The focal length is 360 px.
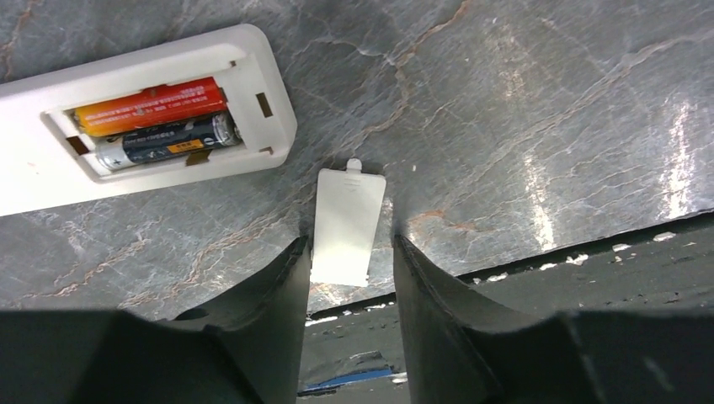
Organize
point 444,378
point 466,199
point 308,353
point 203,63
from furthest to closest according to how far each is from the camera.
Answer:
point 308,353 → point 466,199 → point 203,63 → point 444,378

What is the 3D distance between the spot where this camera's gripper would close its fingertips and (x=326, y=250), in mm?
12

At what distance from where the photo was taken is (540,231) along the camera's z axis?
0.144 meters

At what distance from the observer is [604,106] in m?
0.111

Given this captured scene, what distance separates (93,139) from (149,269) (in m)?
0.083

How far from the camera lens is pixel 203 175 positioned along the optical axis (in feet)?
0.350

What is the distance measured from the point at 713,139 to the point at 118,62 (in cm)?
17.8

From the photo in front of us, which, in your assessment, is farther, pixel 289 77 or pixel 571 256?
pixel 571 256

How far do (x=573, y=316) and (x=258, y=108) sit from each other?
0.277 ft

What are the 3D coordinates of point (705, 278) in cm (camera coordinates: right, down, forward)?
(15.2, 3.3, 15.7)

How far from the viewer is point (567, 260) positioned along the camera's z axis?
6.05 inches

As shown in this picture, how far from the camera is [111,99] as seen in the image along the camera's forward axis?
0.094 meters

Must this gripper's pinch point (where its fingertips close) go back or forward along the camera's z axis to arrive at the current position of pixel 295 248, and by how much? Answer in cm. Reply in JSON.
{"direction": "back", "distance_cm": 2.2}

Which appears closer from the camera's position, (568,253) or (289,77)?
(289,77)

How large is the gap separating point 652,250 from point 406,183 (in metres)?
0.108

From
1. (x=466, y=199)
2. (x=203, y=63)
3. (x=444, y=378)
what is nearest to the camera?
(x=444, y=378)

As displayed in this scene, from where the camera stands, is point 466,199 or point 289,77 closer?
point 289,77

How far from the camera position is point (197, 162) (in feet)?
0.344

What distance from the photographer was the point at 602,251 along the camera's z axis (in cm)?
15.0

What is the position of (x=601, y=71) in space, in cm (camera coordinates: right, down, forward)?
(7.1, -3.8, 10.4)

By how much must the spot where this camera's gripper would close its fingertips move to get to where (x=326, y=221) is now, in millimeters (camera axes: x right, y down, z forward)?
(-10, -10, -7)

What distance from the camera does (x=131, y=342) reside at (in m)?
0.035

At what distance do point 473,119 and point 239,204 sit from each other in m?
0.090

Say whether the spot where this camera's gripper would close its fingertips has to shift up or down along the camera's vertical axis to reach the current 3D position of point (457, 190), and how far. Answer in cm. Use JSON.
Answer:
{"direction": "up", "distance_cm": 2.2}

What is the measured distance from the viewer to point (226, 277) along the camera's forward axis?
6.67 inches

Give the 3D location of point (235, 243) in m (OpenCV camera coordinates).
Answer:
(-0.051, 0.017, 0.154)
